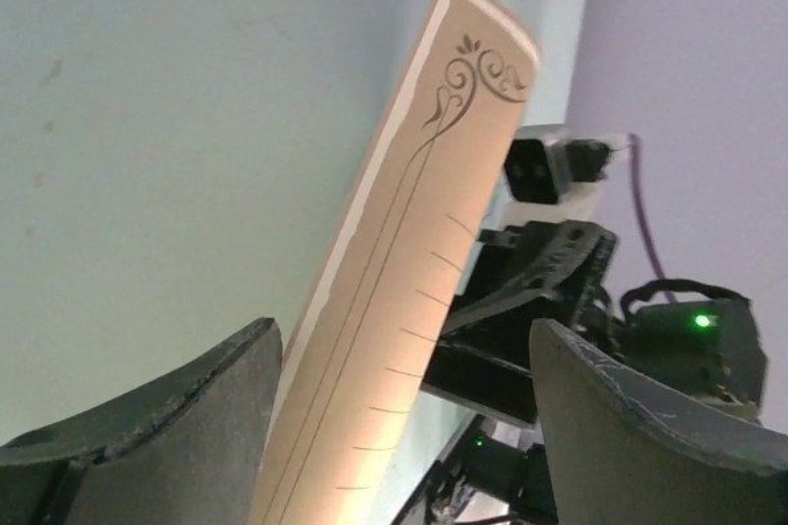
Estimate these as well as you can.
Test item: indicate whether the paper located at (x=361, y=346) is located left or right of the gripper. Looks like left.
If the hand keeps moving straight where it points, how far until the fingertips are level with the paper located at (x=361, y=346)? About 1.0 cm.
